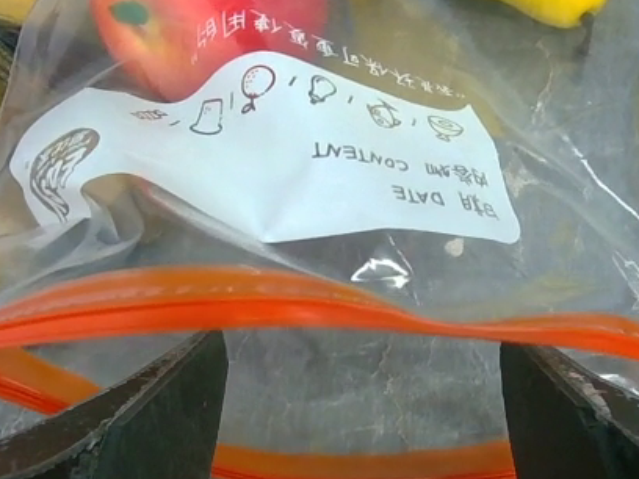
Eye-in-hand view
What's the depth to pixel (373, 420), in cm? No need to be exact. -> ~18 cm.
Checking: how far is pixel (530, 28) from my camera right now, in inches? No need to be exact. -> ~10 in.
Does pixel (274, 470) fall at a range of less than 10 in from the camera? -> Yes.
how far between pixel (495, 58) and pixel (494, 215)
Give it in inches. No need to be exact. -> ~5 in.
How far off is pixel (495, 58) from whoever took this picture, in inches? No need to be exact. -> ~10 in.
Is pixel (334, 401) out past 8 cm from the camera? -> Yes.
